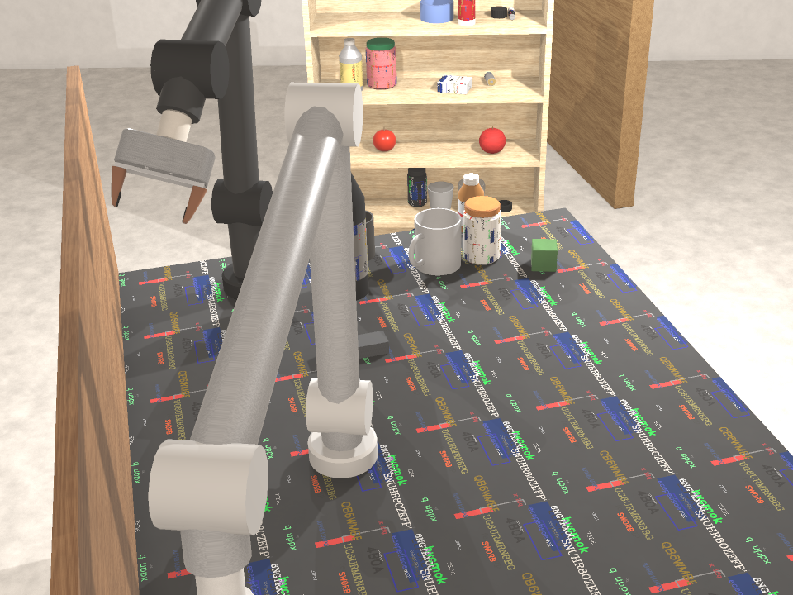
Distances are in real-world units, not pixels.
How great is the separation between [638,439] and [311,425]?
0.478 metres

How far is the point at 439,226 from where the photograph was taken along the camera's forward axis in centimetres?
197.8

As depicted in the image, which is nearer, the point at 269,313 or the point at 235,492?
the point at 235,492

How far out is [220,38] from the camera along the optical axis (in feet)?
4.995

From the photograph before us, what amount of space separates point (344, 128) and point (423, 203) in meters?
2.002

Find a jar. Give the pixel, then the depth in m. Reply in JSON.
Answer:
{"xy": [481, 230], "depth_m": 1.922}

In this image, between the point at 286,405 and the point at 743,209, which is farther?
the point at 743,209

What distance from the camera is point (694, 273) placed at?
10.652ft

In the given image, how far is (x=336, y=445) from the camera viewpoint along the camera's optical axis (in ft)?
4.759

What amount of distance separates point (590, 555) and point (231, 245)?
868mm

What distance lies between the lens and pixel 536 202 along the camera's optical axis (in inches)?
123.52

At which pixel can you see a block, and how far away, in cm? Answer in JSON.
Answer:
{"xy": [543, 254], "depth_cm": 191.9}

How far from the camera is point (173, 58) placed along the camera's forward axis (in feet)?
4.721

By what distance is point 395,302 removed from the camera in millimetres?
1860

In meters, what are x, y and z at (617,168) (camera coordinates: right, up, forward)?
(0.757, 0.443, 3.559)

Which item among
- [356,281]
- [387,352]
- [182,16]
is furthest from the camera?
[182,16]

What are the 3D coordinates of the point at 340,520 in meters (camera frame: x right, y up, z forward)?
(-0.075, -0.298, 1.388)

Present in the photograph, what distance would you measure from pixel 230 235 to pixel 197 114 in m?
0.416

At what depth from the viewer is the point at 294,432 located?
5.084 ft
